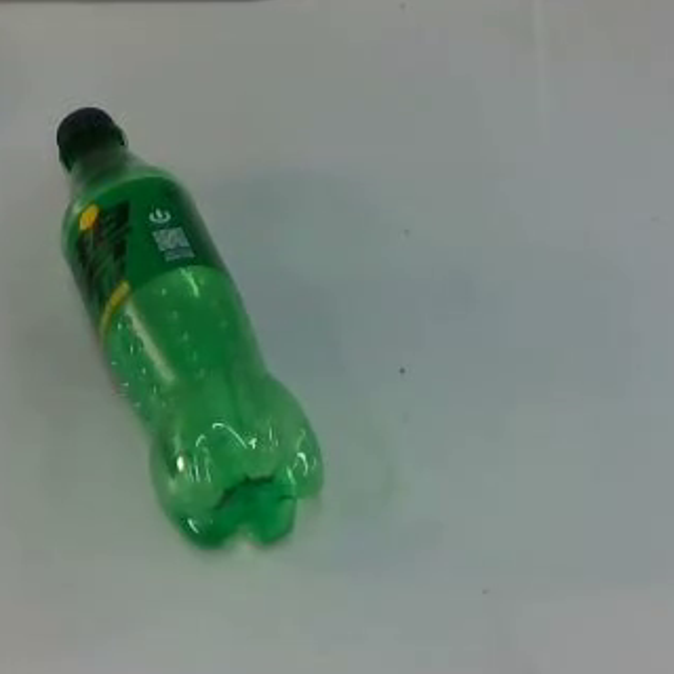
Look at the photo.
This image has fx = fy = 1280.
Input: The bottle at (234,458) less wide than 4 centimetres? Write 1 for yes and 0 for no.
Output: 0
Input: Estimate depth: the bottle at (234,458).
Output: 44.8 centimetres
